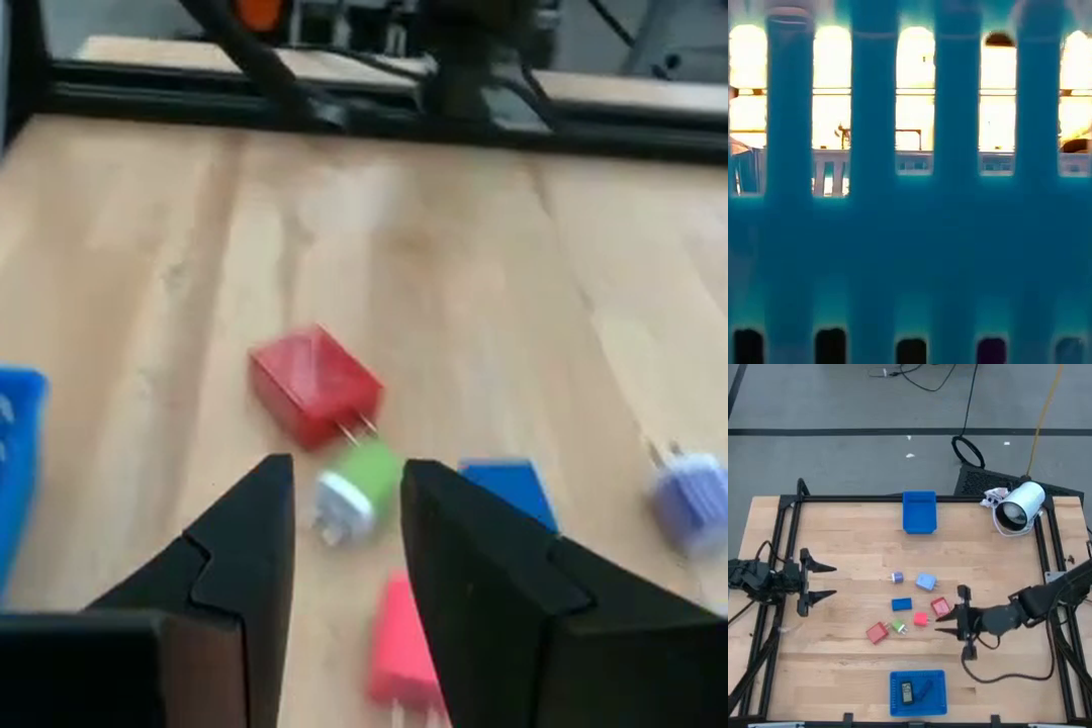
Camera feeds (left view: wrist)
What's the left-right and up-down distance between where the gripper is pointing and the green charger near column 355, row 491?
1.9 centimeters right, 9.0 centimeters down.

If the end effector travels 35 centimeters straight along where it's pointed, does it stop short of the green charger near column 355, row 491? (yes/no)
No.

